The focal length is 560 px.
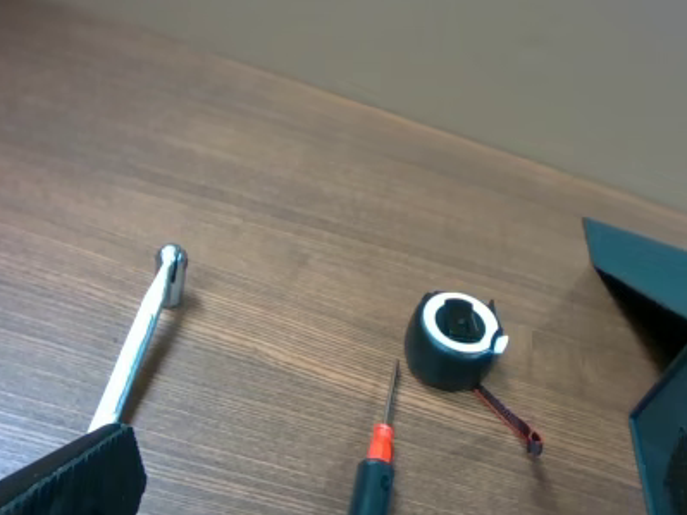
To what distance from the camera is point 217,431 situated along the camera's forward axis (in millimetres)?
277

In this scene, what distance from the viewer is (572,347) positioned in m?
0.374

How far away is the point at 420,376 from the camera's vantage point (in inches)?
12.67

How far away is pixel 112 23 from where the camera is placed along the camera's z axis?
0.630m

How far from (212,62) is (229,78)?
1.46 inches

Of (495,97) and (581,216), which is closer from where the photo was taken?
(581,216)

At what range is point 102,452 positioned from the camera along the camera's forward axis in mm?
89

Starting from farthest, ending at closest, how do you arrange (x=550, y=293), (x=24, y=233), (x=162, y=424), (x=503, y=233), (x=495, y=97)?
(x=495, y=97)
(x=503, y=233)
(x=550, y=293)
(x=24, y=233)
(x=162, y=424)

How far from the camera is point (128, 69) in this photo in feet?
1.814

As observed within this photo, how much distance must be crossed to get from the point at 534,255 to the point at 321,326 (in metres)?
0.209

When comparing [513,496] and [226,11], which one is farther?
[226,11]

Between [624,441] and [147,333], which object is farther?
[624,441]

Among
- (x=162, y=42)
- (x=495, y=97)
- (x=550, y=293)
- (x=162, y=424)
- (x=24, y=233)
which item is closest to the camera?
(x=162, y=424)

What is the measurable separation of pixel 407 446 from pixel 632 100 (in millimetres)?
446

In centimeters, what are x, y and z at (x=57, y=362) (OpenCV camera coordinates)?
(-13.8, 5.1, 29.0)

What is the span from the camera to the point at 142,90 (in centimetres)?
52.9

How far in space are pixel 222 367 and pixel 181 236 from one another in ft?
0.370

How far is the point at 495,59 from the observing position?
55.4 centimetres

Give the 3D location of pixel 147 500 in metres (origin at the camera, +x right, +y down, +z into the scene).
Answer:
(-0.082, 0.102, 0.246)

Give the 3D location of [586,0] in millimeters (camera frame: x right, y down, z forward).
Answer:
(229, -243, 500)

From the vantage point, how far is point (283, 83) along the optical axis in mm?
609

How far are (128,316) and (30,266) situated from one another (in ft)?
0.216

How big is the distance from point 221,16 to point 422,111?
0.773ft
